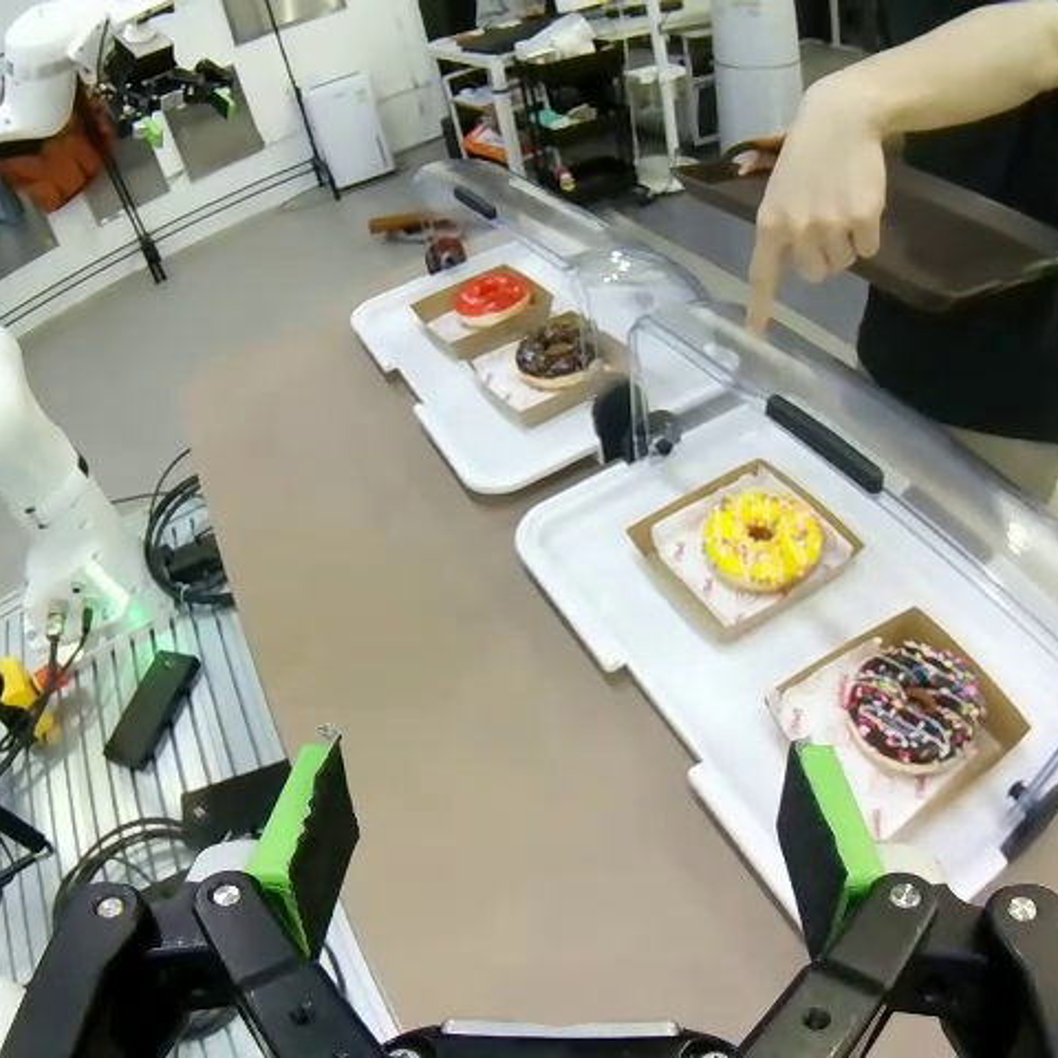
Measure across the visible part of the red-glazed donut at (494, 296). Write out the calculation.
Physical size: about 9.1 cm
Edge pixels: (457, 313), (525, 283)
Apparent size = sqrt((525 - 457)^2 + (313 - 283)^2) = 74 px
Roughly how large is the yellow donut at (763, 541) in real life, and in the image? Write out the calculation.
Physical size: about 9.0 cm
Edge pixels: (706, 530), (818, 554)
Apparent size = sqrt((818 - 706)^2 + (554 - 530)^2) = 115 px
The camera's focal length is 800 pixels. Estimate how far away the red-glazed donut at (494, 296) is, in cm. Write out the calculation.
Distance = focal length * physical size / apparent size = 800 * 9.1 / 74 = 98.4 cm
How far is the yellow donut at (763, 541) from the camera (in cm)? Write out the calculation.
Distance = focal length * physical size / apparent size = 800 * 9.0 / 115 = 62.6 cm
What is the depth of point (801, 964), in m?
0.415
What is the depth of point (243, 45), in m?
3.396
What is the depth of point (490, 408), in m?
0.825
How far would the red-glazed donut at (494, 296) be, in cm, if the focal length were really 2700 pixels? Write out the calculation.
Distance = focal length * physical size / apparent size = 2700 * 9.1 / 74 = 332.0 cm
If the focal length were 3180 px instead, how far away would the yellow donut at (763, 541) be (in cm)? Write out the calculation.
Distance = focal length * physical size / apparent size = 3180 * 9.0 / 115 = 248.9 cm
